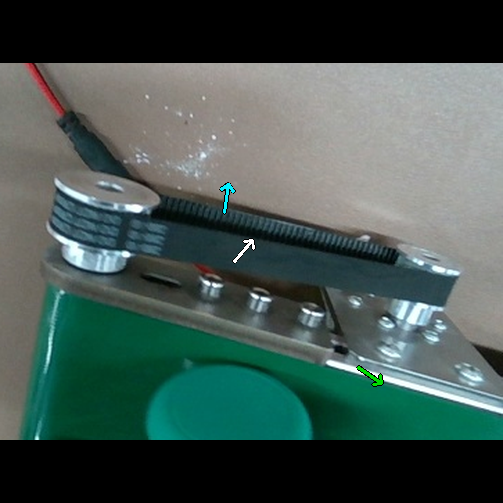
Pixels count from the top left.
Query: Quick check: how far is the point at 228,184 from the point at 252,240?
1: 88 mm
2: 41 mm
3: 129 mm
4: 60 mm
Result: 4: 60 mm
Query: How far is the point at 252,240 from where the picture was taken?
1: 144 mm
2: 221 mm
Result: 1: 144 mm
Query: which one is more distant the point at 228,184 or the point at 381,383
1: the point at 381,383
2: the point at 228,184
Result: 2: the point at 228,184
